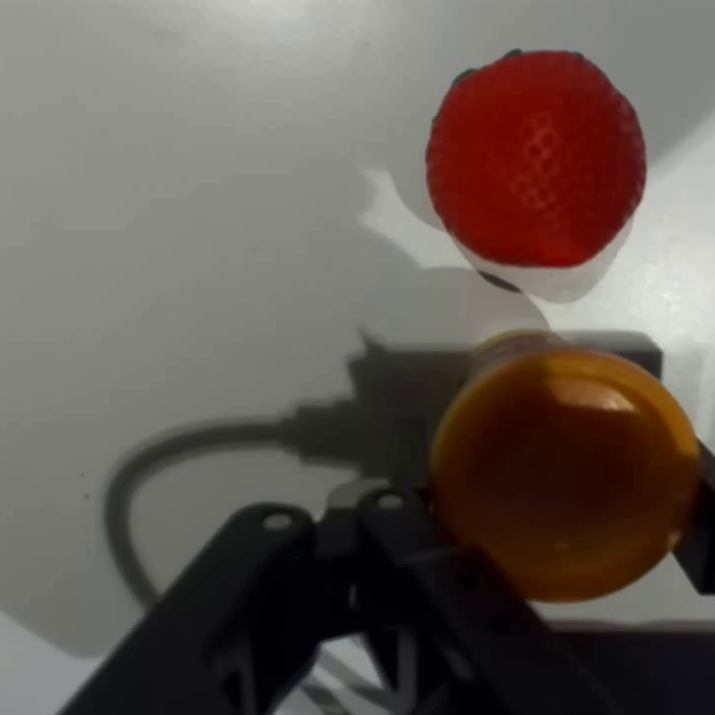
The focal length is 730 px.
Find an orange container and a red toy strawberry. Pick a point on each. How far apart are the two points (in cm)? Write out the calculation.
Orange container: pixel (562, 467), depth ≈ 14.5 cm
Red toy strawberry: pixel (537, 160), depth ≈ 13.3 cm
Difference in the image plane ≈ 5.8 cm
Depth difference = 14.5 − 13.3 = 1.2 cm
Total distance = √(difference in the image plane² + depth difference²) = √(5.8² + 1.2²) = 5.9 cm
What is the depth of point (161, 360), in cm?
19.2
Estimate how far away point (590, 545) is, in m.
0.145
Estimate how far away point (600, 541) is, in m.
0.144
